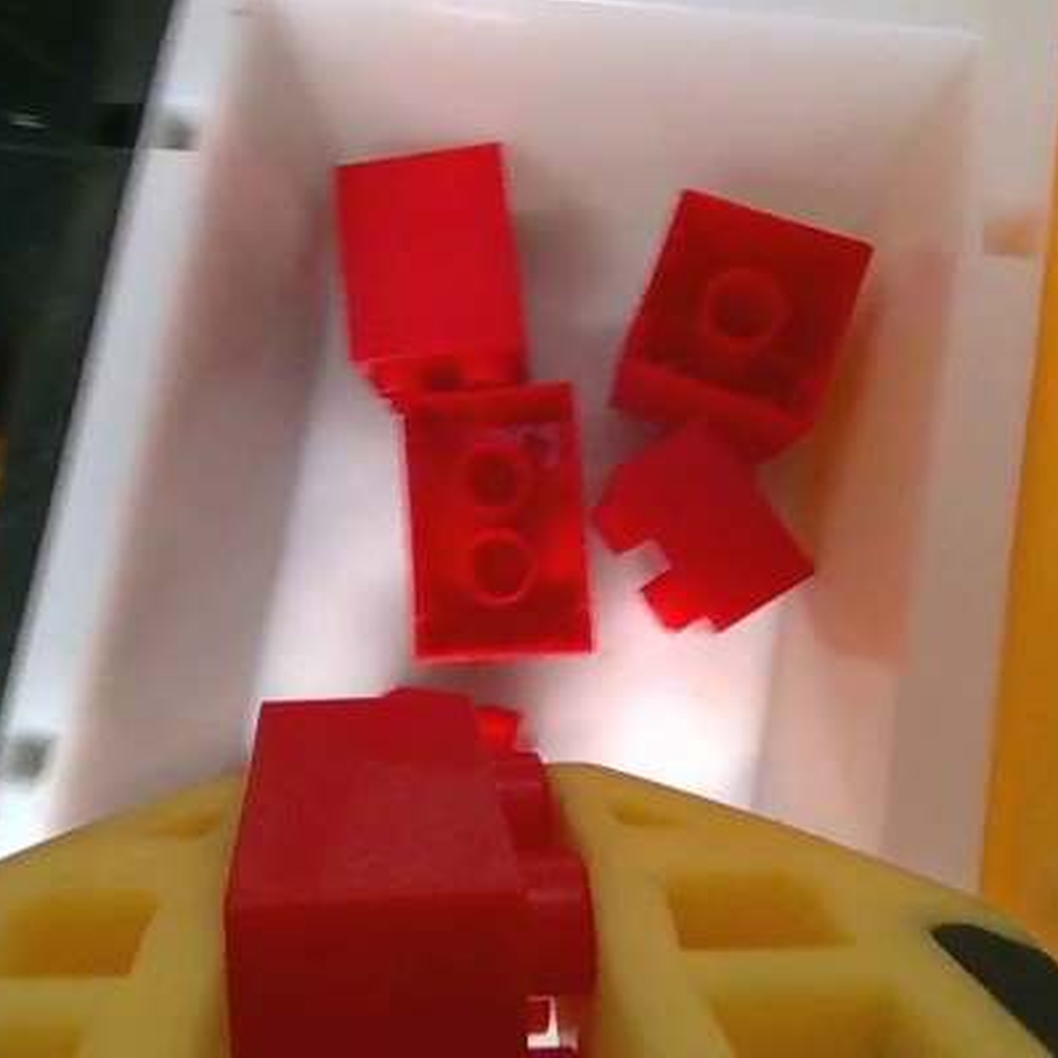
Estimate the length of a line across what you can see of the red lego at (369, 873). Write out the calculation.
Physical span ≈ 2.4 cm
Edge pixels: (229, 873), (584, 873)
Apparent span = 584 − 229 = 355 px
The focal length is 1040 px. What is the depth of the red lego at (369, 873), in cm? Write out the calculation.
Depth = focal length × physical span / apparent span = 1040 × 2.4 / 355 = 7.0 cm
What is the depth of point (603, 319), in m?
0.210
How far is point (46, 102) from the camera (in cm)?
21.1
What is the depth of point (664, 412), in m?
0.182
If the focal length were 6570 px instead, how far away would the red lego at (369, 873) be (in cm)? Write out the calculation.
Depth = focal length × physical span / apparent span = 6570 × 2.4 / 355 = 44.4 cm
